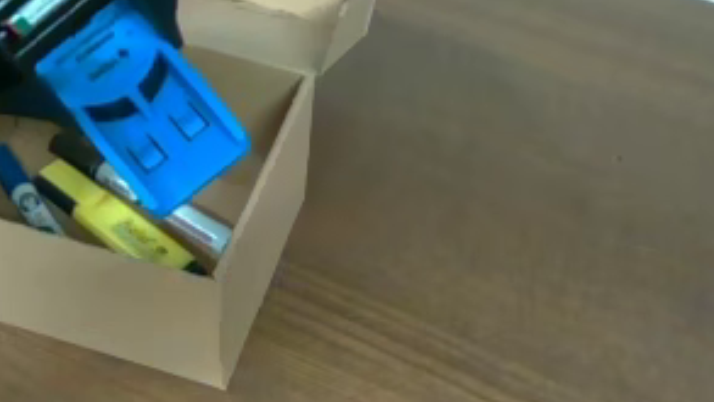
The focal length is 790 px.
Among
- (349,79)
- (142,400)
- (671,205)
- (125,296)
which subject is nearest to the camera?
(125,296)

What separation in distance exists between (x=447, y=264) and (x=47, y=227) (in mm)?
226

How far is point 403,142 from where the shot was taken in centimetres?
51.9

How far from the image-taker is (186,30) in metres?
0.436

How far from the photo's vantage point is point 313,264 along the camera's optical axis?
1.481ft

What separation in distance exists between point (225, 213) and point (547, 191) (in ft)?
0.665

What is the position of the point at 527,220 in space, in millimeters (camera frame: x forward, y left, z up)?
(488, -104, -12)

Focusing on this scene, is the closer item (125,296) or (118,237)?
(125,296)

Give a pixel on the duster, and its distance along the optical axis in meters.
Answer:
(142, 118), 0.326 meters

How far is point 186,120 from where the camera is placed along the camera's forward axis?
327 millimetres

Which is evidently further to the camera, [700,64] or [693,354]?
[700,64]

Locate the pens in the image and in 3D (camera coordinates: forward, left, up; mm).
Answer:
(118,215), at (440, 134, -8)

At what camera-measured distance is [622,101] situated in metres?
0.567

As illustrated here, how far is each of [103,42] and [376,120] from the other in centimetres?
25.3

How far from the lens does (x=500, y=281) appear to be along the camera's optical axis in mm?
458

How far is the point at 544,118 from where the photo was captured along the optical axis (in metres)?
0.548

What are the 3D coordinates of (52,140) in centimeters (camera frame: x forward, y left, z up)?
(47.5, 18.5, 3.7)

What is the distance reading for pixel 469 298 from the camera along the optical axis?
0.448 meters

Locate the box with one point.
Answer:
(57,303)

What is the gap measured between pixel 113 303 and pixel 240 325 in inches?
2.62
